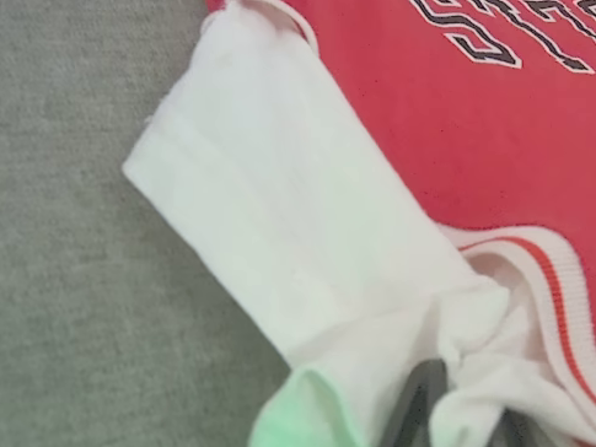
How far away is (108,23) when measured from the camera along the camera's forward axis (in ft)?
0.78

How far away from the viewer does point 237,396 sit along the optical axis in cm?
15.0

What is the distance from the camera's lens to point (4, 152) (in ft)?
0.62

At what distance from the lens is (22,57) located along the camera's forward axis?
219 mm

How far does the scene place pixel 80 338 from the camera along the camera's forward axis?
0.15 meters

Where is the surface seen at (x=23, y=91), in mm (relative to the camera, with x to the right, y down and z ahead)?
(-78, -38, 207)

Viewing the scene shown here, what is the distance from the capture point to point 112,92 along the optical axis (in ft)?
0.70

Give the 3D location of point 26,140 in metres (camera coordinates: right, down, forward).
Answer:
(-0.073, -0.022, 0.194)

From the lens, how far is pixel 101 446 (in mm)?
140

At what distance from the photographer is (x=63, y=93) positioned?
20.9 cm

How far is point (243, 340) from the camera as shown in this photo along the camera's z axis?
16.0 cm
